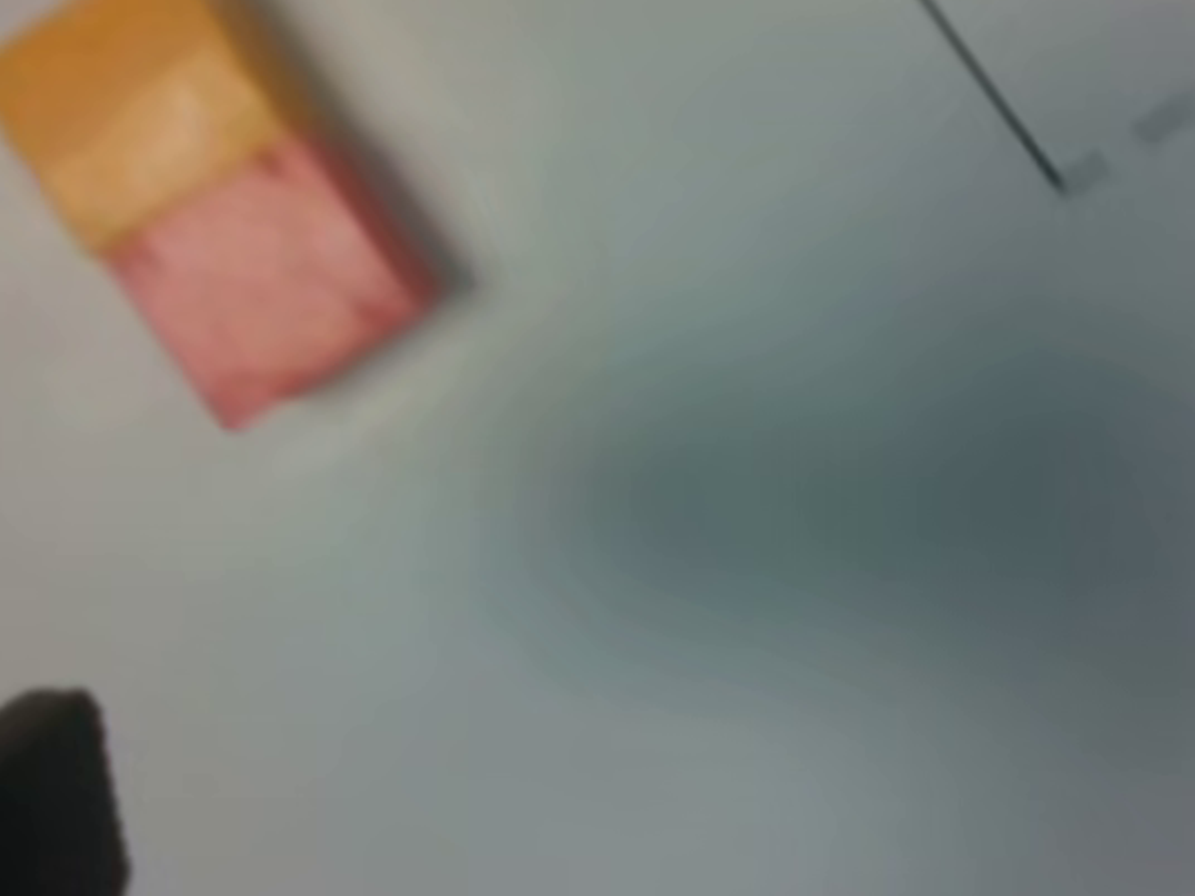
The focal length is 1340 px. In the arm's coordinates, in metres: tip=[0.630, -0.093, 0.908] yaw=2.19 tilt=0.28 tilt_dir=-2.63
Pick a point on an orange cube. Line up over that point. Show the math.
Orange cube: at (121, 92)
Going straight down, the gripper lands at: (602, 459)
Offset right in the picture ≈ -0.083 m
Offset up in the picture ≈ 0.070 m
Picture right, in the arm's axes = (cos(yaw), sin(yaw)) = (cos(2.19), sin(2.19)) = (-0.580, 0.814)
Picture up, in the arm's axes = (-sin(yaw), cos(yaw)) = (-0.814, -0.580)
Move = offset right · picture right + offset up · picture up = -0.083 · (-0.580, 0.814) + 0.070 · (-0.814, -0.580) = (-0.009, -0.108) m
Target = tip + move = (0.630, -0.093) + (-0.009, -0.108) = (0.621, -0.201) m
Distance to move = √((-0.009)² + (-0.108)²) = 0.108 m
Lined up before moving (within 0.02 m)? 0.108 ≥ 0.02, so no
